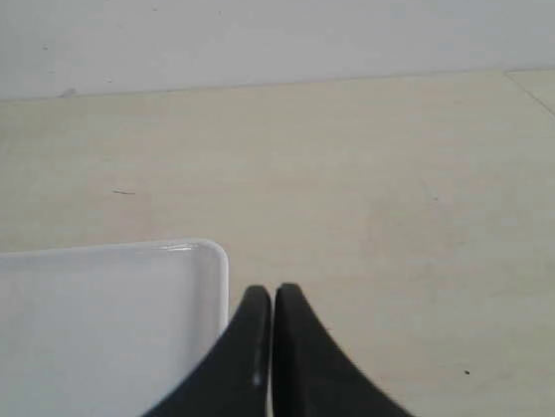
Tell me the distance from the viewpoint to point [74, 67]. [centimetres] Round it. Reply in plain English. The range from the camera to point [74, 67] is 64 centimeters.
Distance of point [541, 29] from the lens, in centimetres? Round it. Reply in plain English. As far as I can tell, point [541, 29] is 64 centimeters from the camera.
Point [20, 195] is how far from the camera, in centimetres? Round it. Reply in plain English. Along the camera's viewing axis, point [20, 195] is 47 centimeters out.
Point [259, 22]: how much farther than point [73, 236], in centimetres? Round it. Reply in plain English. Along the optical axis, point [259, 22] is offset behind point [73, 236] by 19 centimeters.
